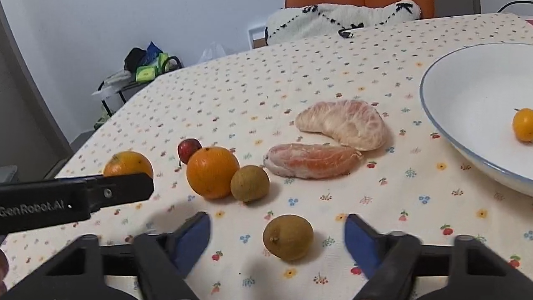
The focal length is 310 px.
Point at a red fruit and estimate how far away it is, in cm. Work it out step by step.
Location: (183, 149)
Opposite edges: (179, 157), (196, 139)
Span in the image = √((196 − 179)² + (157 − 139)²) = 25 px
Physical span ≈ 2.4 cm
Depth = focal length × physical span ÷ span in the image = 310 × 2.4 ÷ 25 = 29.8 cm
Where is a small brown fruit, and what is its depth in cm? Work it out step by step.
Location: (287, 234)
Opposite edges: (277, 257), (298, 216)
Span in the image = √((298 − 277)² + (257 − 216)²) = 46 px
Physical span ≈ 2.6 cm
Depth = focal length × physical span ÷ span in the image = 310 × 2.6 ÷ 46 = 17.5 cm
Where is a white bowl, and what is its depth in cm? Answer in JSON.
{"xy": [472, 92], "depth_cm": 23.3}
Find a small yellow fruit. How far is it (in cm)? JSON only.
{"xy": [526, 121], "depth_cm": 16.9}
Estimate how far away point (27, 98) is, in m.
2.047
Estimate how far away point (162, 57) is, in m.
1.827
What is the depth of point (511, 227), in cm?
13.8
